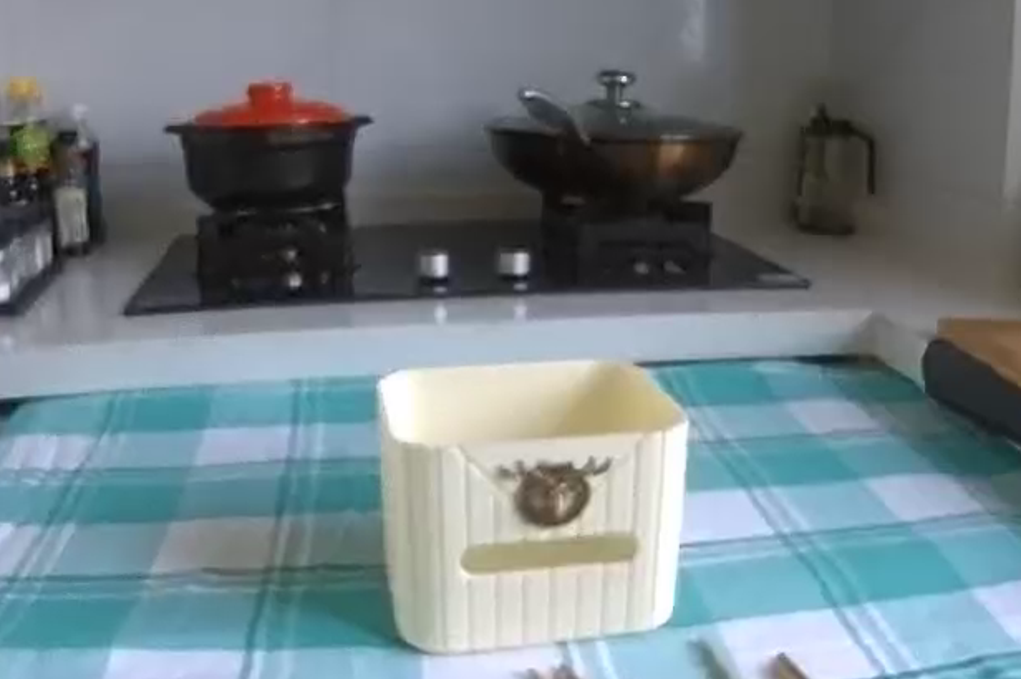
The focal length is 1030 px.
Query: how wide would u say the cream utensil box at pixel 536,489 is
Roughly is fine. Write numbers in words.
Result: one hundred fifty-seven millimetres
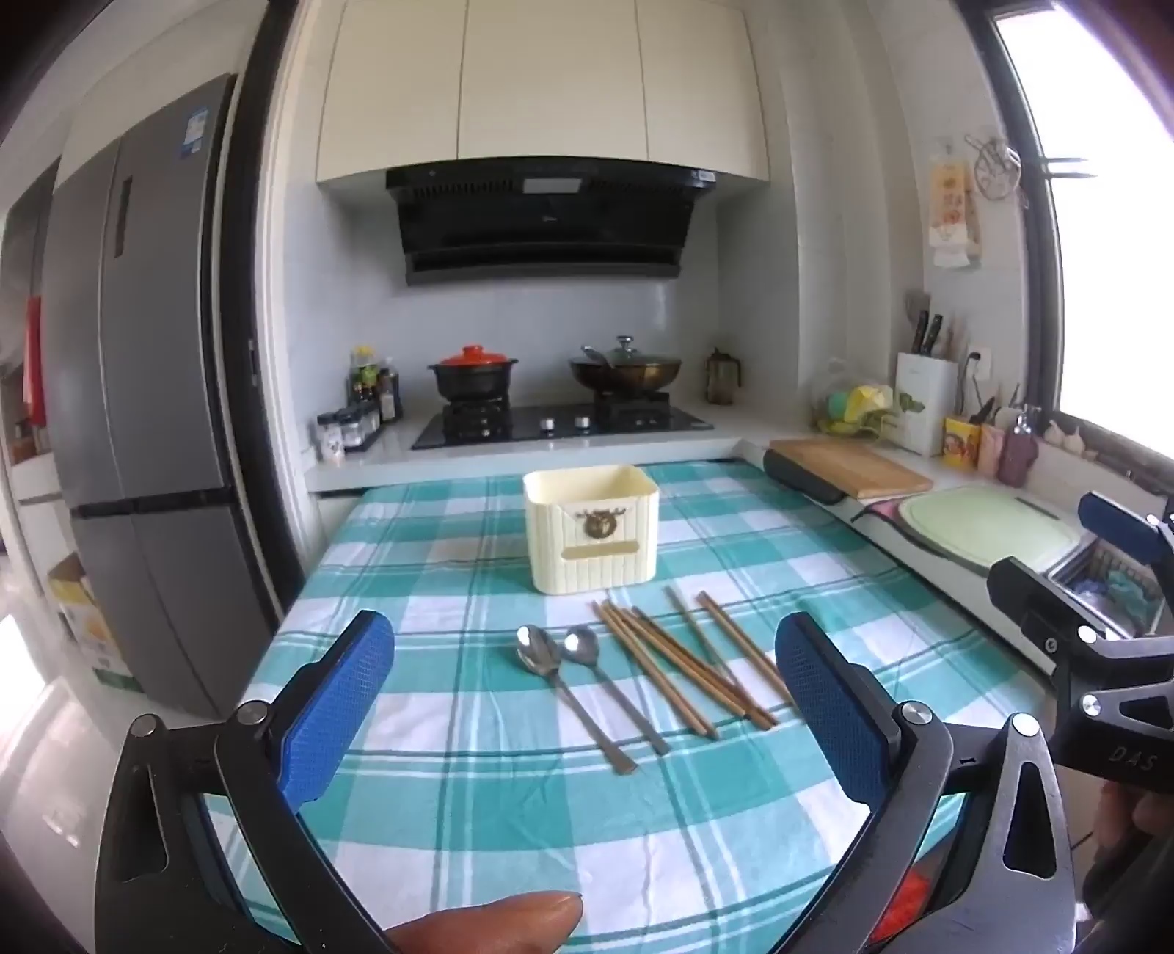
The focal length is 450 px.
Query: how wide would u say the red-lidded pot at pixel 470,376 is
Roughly is fine. Write numbers in words.
Result: one hundred ninety-eight millimetres
